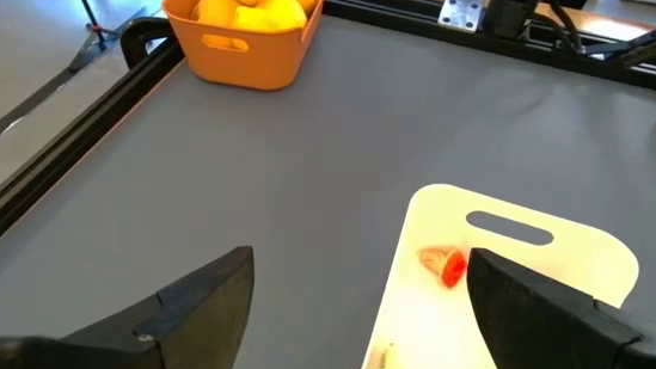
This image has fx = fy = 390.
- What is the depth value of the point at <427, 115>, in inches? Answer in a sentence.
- Looking through the camera, the point at <427, 115> is about 16.9 in away.
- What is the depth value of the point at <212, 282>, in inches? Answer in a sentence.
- Looking through the camera, the point at <212, 282> is about 3.2 in away.
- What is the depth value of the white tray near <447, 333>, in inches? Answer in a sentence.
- Looking through the camera, the white tray near <447, 333> is about 10.6 in away.
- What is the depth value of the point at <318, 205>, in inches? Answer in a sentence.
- Looking through the camera, the point at <318, 205> is about 13.5 in away.
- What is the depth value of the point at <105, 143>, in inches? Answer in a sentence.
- Looking through the camera, the point at <105, 143> is about 14.9 in away.
